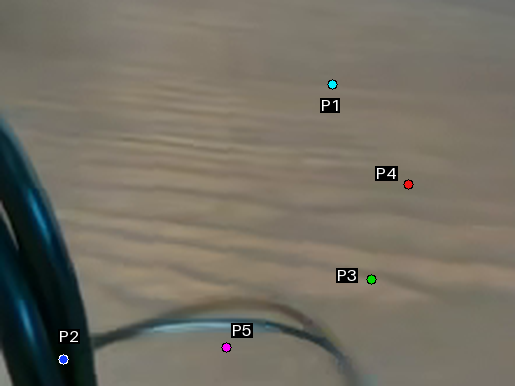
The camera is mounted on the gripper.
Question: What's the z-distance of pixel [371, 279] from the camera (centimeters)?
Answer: 46.5

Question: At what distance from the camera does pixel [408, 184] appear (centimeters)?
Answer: 49.2

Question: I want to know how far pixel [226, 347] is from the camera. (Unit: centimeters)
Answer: 41.0

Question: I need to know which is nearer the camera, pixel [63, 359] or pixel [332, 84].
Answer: pixel [63, 359]

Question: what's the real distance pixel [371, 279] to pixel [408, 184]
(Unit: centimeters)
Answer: 6.7

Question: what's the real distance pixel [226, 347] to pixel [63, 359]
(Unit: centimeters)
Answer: 33.8

